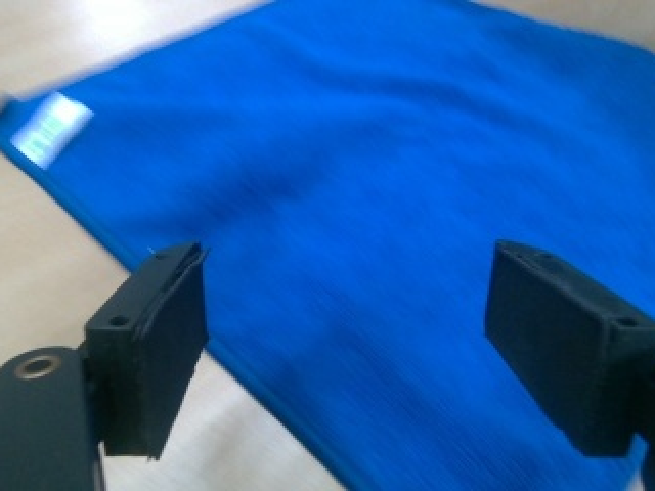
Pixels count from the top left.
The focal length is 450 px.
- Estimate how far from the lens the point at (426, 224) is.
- 8 inches.
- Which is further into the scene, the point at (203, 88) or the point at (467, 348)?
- The point at (203, 88).
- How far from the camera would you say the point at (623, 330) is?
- 3 inches.
